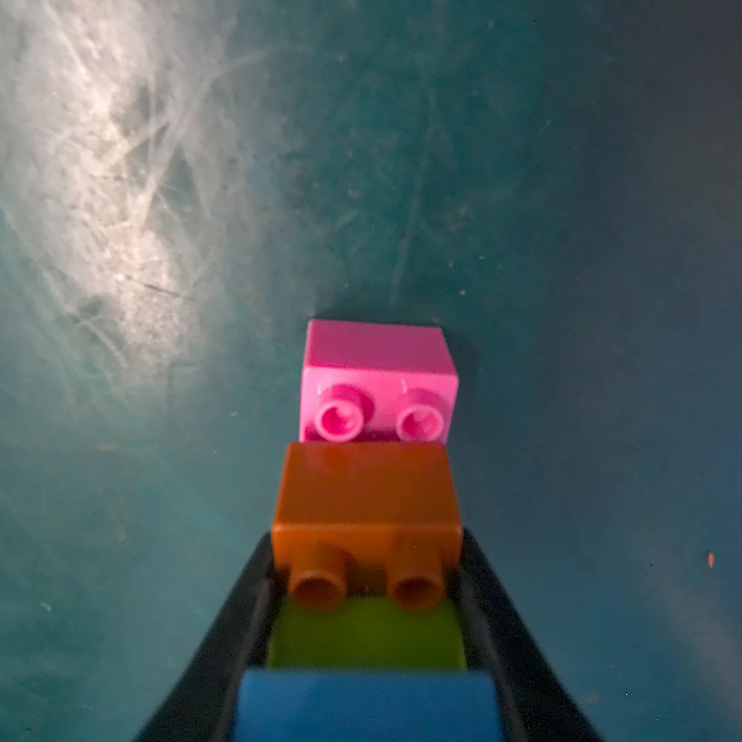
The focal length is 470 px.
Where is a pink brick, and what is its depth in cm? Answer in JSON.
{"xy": [379, 379], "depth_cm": 8.9}
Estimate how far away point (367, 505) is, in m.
0.078
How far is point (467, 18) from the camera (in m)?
0.084
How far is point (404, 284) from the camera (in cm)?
10.5
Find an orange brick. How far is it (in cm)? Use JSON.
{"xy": [364, 494], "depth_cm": 8.0}
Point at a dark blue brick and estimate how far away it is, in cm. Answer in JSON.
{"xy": [368, 707], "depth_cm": 5.5}
